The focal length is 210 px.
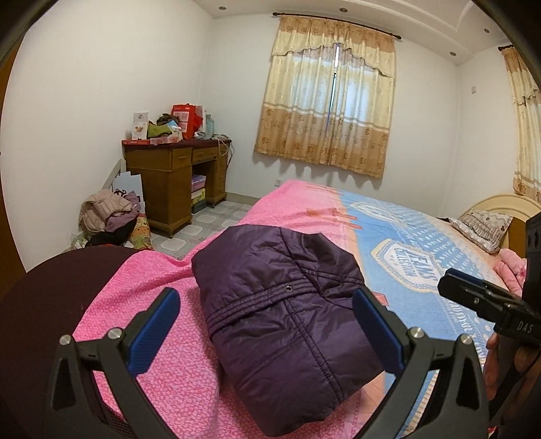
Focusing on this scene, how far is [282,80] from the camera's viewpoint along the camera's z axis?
5.511ft

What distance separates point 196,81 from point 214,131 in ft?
2.144

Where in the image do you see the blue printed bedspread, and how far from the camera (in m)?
(416, 243), 0.707 m

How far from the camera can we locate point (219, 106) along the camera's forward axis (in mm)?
1964

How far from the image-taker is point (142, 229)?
1.237 metres

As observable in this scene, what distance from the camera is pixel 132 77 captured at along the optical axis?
1.042 metres

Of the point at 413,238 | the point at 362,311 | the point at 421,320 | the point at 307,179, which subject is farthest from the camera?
the point at 307,179

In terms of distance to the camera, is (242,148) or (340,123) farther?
(242,148)

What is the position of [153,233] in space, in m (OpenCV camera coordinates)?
(-0.880, 0.023, 1.478)

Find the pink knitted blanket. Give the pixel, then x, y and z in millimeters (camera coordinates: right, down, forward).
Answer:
(183, 360), at (-106, 171, 218)

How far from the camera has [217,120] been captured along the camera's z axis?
2037 mm

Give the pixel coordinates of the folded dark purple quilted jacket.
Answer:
(284, 317)

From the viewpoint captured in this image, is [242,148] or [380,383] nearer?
[380,383]

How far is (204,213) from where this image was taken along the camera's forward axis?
6.383 feet

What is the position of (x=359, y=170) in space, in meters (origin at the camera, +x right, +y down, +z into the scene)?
(0.953, -0.596, 1.842)

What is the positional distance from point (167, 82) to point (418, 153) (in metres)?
2.559

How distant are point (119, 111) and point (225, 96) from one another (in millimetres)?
1199

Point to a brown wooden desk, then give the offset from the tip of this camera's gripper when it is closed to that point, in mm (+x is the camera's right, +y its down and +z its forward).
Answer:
[176, 182], offset (-643, -383, 1268)

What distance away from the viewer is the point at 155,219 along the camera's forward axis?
4.789ft

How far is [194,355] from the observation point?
9.00 inches

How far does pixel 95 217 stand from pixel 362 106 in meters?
2.420
